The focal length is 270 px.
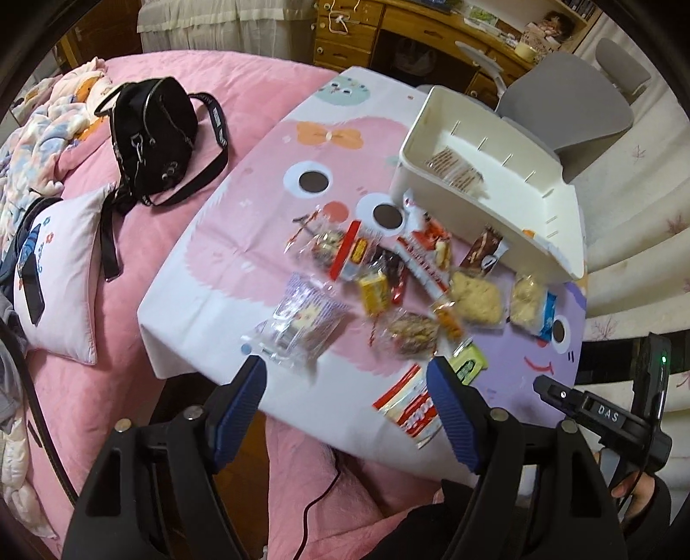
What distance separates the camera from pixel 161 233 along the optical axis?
43.1 cm

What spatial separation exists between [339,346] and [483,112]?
458 mm

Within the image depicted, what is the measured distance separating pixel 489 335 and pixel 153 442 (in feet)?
1.22

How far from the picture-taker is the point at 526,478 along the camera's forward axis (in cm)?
27.3

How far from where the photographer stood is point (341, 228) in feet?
1.09

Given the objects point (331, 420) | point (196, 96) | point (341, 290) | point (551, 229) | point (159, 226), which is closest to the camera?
point (331, 420)

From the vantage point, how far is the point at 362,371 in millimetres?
293

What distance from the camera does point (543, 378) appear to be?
19.9 centimetres

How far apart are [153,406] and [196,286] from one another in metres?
0.51

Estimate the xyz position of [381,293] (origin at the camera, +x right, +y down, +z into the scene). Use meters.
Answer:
(0.041, 0.001, 0.285)

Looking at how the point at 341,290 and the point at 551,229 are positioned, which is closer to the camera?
the point at 341,290

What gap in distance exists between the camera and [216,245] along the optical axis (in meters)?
0.31

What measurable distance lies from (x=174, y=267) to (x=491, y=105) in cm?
140.2

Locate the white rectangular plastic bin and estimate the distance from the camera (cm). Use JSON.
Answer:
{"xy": [487, 172], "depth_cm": 40.4}

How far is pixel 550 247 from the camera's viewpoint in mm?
269

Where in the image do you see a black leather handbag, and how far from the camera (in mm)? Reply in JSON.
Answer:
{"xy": [151, 129], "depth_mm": 343}

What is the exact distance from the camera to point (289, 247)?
31.9cm

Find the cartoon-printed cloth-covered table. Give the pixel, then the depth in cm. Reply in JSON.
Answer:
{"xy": [242, 241], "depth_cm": 31.4}

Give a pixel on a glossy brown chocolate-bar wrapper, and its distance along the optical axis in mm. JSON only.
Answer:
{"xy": [483, 251], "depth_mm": 304}

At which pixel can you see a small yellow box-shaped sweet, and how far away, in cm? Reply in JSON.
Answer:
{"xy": [374, 293], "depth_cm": 28.3}

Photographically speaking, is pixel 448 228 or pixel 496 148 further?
pixel 496 148

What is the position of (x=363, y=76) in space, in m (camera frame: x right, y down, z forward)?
(0.043, -0.477, 0.444)
